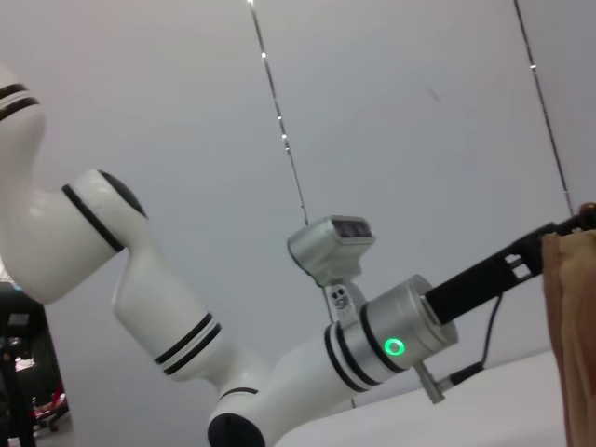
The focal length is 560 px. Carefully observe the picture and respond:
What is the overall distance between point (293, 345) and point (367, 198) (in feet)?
0.812

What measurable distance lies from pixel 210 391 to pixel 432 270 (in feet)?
1.239

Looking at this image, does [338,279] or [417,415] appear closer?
[338,279]

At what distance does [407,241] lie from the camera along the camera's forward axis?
0.852 m

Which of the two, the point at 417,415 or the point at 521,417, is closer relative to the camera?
the point at 521,417

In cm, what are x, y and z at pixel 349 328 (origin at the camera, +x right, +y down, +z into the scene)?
(3.8, 8.7, 47.3)

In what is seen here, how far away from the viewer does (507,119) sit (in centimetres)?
86.7

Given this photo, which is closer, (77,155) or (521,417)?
(521,417)

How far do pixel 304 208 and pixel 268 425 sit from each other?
416 mm

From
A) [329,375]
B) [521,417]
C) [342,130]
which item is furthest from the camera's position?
[342,130]

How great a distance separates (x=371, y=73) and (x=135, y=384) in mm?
582

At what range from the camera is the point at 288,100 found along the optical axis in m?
0.848

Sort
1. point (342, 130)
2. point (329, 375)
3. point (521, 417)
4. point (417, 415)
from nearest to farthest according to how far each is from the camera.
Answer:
point (329, 375), point (521, 417), point (417, 415), point (342, 130)

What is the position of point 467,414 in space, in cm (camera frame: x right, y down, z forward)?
(20.6, 24.0, 71.7)

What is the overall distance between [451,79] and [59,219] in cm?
62.4

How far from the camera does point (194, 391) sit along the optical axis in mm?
841

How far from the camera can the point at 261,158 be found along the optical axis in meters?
0.846

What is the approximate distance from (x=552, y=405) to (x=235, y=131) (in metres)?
0.560

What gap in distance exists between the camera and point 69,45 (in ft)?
2.762

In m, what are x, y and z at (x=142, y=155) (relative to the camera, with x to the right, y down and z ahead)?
(-0.242, -0.104, 0.844)

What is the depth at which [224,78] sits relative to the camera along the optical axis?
2.777ft

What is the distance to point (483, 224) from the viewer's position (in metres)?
0.859

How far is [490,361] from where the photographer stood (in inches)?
33.68
